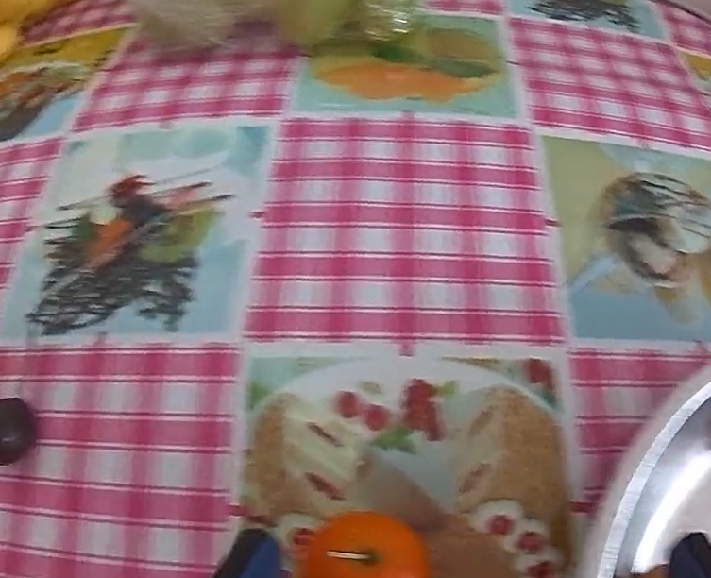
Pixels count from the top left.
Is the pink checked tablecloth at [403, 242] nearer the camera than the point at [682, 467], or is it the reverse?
the point at [682, 467]
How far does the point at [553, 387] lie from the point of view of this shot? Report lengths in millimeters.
200 mm
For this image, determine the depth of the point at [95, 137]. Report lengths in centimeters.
28.3 cm
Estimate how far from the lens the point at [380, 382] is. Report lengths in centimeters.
20.4 cm
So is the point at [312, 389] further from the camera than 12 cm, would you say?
yes
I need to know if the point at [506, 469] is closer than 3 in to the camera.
no
